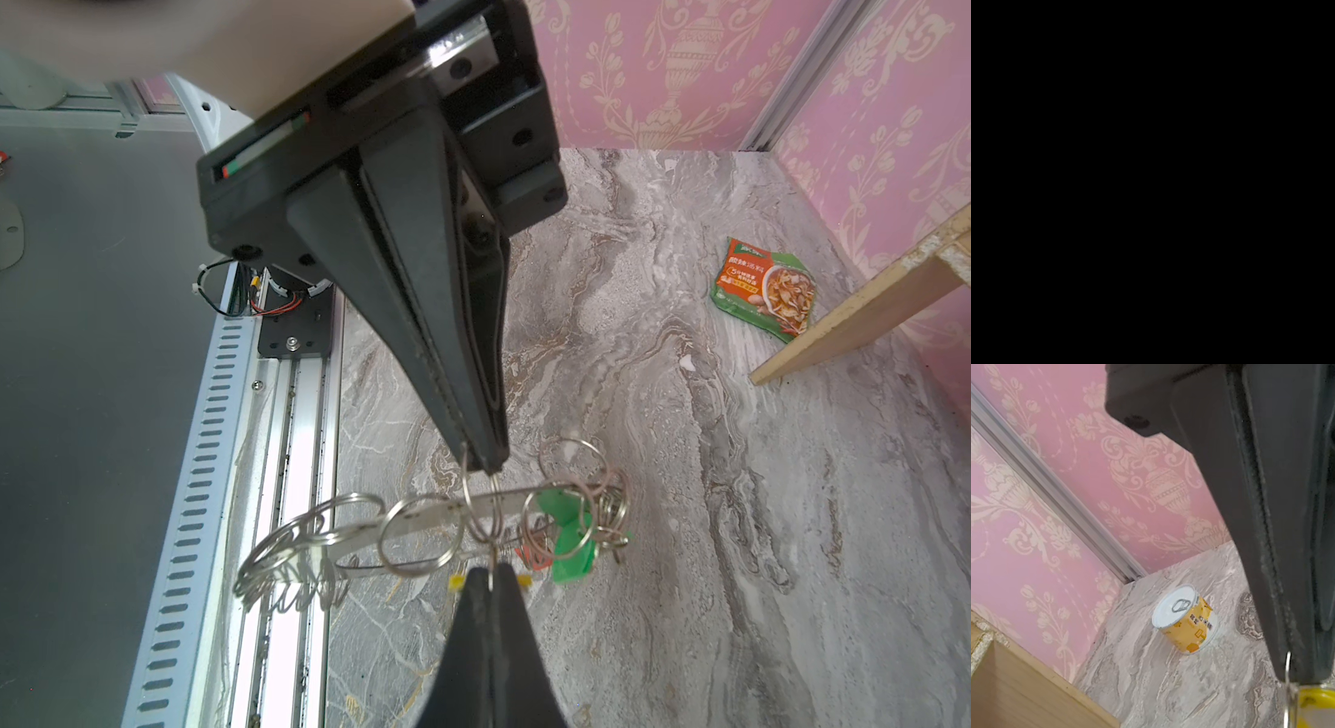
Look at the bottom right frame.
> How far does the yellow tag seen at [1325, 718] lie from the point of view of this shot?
Approximately 11.3 centimeters.
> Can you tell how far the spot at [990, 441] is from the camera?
Approximately 87.8 centimeters.
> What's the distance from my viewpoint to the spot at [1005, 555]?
Approximately 83.2 centimeters.
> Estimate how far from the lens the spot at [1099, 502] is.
Approximately 92.5 centimeters.
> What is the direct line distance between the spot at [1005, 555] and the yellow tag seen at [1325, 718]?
Approximately 77.1 centimeters.
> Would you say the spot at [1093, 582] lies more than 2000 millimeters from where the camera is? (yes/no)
No.
